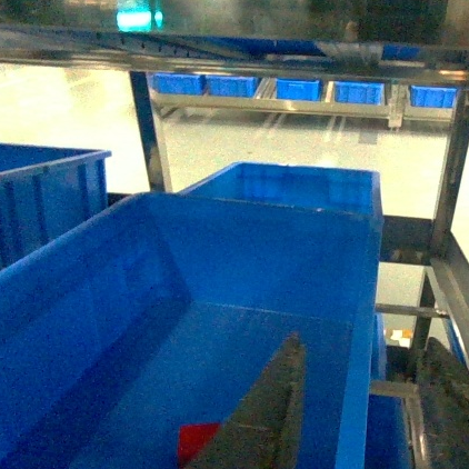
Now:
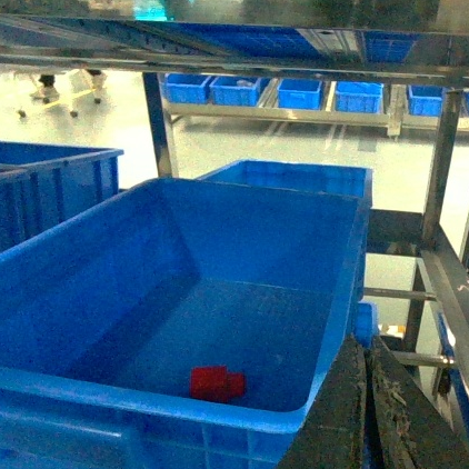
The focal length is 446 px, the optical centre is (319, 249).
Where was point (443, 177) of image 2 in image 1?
[456, 181]
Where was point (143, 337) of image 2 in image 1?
[127, 378]
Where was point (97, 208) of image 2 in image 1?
[73, 232]
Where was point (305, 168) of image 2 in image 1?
[306, 171]
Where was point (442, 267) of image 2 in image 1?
[455, 279]
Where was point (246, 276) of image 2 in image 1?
[243, 299]
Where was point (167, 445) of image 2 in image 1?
out of view
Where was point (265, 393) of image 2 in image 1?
hidden
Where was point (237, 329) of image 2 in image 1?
[234, 366]
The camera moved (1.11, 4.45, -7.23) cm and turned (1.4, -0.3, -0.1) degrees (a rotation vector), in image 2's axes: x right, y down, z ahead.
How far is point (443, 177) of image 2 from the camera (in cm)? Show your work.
In image 1: (456, 181)
Lens distortion: small
With the camera's turn undone = (456, 181) rotated by (-1.4, 0.3, 0.1) degrees = (458, 192)
Parallax in x = 458 - 443 = 15 px
Pixels from centre = 458 - 319 = 139 px
Depth = (focal length * move right - pixels from centre * move ahead) / parallax = (446 * 1.11 - 139 * (-7.23)) / 15 = (495.06 - (-1004.97)) / 15 = 1500.03 / 15 = 100.0 cm
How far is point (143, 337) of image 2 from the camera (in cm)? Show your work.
In image 1: (127, 378)
Lens distortion: small
With the camera's turn undone = (127, 378) rotated by (-1.4, 0.3, 0.1) degrees = (128, 389)
Parallax in y = 389 - 337 = 52 px
Pixels from centre = 389 - 249 = 140 px
Depth = (focal length * move down - pixels from centre * move ahead) / parallax = (446 * 4.45 - 140 * (-7.23)) / 52 = (1984.7 - (-1012.2)) / 52 = 2996.9 / 52 = 57.6 cm
